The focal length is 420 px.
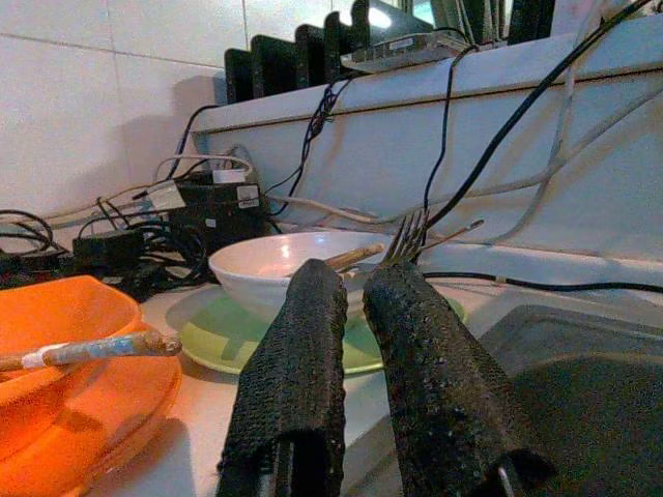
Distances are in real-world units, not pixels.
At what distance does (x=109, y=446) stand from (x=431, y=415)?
0.638 feet

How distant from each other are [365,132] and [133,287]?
32.8 cm

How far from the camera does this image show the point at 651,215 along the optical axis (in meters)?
0.343

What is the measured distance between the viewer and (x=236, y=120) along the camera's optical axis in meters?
0.699

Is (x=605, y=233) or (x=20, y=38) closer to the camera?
(x=605, y=233)

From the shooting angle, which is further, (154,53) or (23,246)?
(154,53)

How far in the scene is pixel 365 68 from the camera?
0.473 m

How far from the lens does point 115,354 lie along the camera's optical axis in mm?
149

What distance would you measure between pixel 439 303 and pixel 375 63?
431 millimetres

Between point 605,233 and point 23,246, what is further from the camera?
point 23,246

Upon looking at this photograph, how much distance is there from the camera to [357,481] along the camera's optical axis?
19.0 cm

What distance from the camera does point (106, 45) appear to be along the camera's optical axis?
0.672 m

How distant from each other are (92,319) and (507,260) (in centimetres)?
37.3

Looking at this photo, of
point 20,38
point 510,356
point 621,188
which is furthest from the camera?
point 20,38

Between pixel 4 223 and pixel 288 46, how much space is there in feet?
1.684

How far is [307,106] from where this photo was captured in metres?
0.575

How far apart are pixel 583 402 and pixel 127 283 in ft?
1.415

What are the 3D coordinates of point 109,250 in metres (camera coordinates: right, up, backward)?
(-0.237, -0.007, -0.446)

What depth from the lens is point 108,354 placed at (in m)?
0.152

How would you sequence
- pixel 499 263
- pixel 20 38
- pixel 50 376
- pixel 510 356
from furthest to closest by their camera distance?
pixel 20 38
pixel 499 263
pixel 510 356
pixel 50 376

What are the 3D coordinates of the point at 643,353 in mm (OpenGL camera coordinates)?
(220, -77, -290)

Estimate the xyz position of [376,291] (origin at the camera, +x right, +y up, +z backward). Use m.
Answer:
(0.011, -0.011, -0.094)

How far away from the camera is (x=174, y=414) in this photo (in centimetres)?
24.6
